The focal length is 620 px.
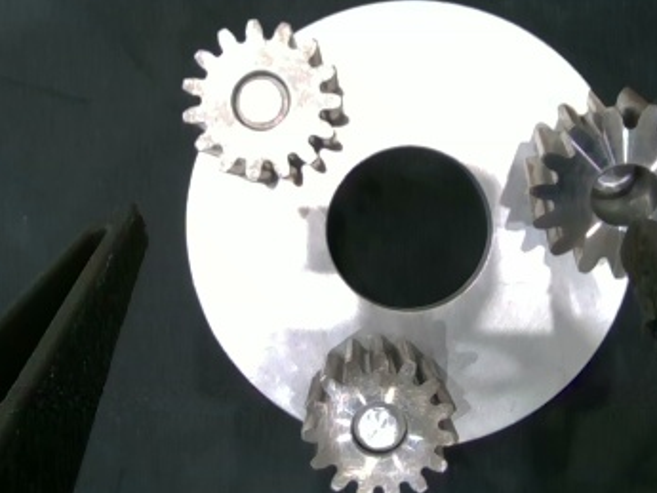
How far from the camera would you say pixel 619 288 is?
0.189 meters

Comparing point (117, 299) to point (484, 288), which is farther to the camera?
point (484, 288)

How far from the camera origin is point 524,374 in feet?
0.625

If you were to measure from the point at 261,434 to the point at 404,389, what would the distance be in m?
0.061

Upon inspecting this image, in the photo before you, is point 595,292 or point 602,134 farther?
point 595,292

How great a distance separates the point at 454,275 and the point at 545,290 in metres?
0.028

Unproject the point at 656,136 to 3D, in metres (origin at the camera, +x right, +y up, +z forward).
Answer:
(0.076, 0.026, 0.142)

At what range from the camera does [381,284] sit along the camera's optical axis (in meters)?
0.196

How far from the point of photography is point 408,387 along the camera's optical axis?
16.5 cm

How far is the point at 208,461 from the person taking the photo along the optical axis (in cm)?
20.3

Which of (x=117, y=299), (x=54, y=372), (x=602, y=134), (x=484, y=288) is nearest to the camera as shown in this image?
(x=54, y=372)

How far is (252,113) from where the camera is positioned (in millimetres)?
163

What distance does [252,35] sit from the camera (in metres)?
0.160

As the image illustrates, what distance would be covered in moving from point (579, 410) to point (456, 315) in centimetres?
5.2

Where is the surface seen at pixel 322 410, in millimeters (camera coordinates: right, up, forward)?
(-1, -45, 168)

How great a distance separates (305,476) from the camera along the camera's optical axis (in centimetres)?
20.2

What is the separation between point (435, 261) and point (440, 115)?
45mm
